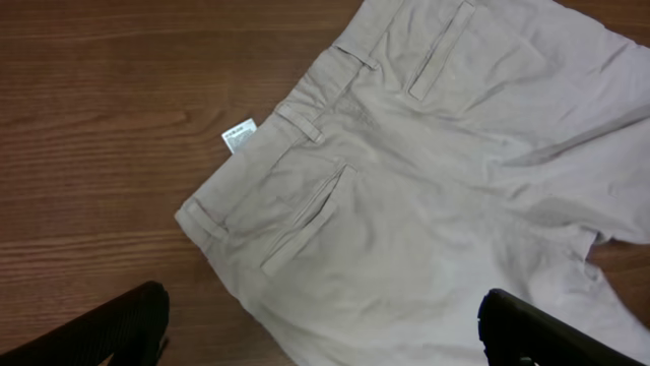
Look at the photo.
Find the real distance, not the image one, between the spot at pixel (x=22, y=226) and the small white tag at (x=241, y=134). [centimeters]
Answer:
23.1 cm
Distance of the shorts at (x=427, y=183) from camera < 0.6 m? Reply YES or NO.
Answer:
YES
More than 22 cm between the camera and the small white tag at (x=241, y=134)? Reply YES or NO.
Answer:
YES
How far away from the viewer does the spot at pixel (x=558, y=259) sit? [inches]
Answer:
14.9 in
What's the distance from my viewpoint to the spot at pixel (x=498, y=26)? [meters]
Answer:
0.404 m
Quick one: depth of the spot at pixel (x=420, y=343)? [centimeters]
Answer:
35.7 cm
